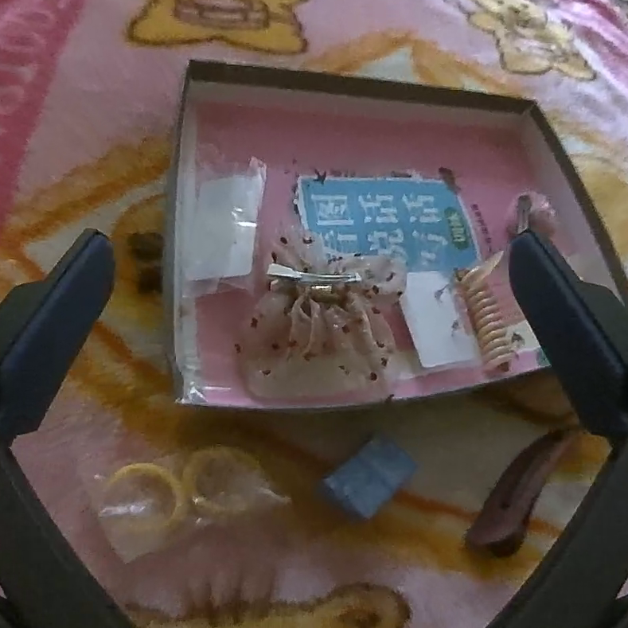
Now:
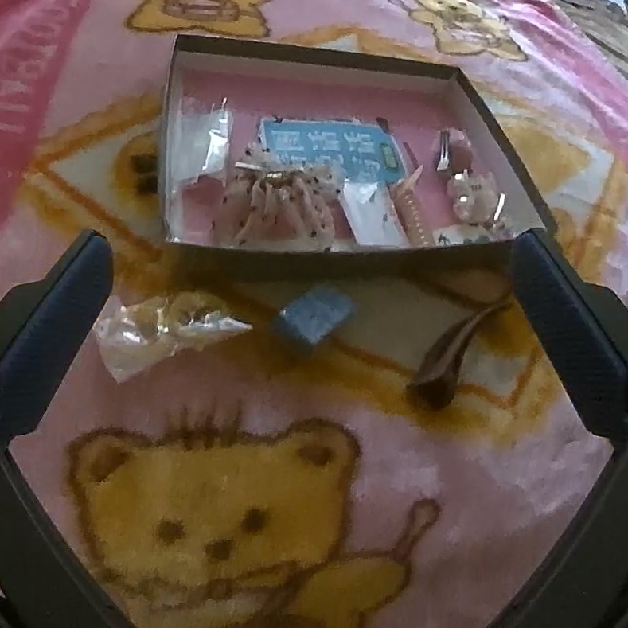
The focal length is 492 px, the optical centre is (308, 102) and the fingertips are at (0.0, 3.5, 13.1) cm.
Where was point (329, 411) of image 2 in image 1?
[378, 574]
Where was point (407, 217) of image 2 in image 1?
[480, 320]
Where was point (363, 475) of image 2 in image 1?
out of view
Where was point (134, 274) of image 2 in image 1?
[136, 411]
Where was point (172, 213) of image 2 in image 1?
[183, 328]
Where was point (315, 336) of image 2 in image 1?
[370, 509]
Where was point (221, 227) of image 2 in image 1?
[248, 352]
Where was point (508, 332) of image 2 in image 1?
[581, 457]
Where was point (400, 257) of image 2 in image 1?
[475, 389]
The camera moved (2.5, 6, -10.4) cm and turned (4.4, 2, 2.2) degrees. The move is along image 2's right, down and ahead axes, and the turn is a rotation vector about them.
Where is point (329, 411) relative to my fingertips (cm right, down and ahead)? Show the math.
Same point in image 1: (378, 574)
Lens distortion: too large to triangulate
Depth: about 23.7 cm
Right of the camera: about 1.2 cm
Down from the camera: about 17.4 cm
From the fingertips = (right, down, depth) - fingertips = (1.2, 17.4, 23.7) - (0.0, 3.5, 13.1) = (1.2, 13.9, 10.6) cm
Would closing now pinch that exact spot? no
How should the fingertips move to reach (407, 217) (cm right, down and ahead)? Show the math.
Same point in image 1: (480, 320)
Lens distortion: too large to triangulate
Depth: about 35.9 cm
Right of the camera: about 7.5 cm
Down from the camera: about 8.7 cm
From the fingertips = (right, down, depth) - fingertips = (7.5, 8.7, 35.9) - (0.0, 3.5, 13.1) = (7.5, 5.2, 22.8) cm
Would closing now pinch that exact spot? no
